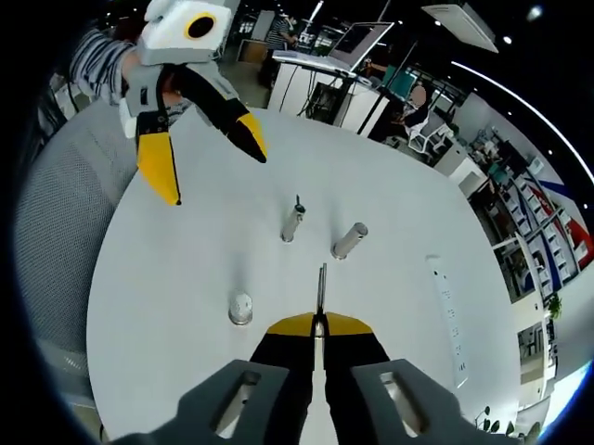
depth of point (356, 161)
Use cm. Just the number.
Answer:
46.7
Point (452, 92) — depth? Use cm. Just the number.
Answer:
337.1
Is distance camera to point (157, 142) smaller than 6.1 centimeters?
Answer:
No.
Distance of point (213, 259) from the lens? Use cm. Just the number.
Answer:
21.4
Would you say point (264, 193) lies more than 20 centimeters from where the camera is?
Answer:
Yes.
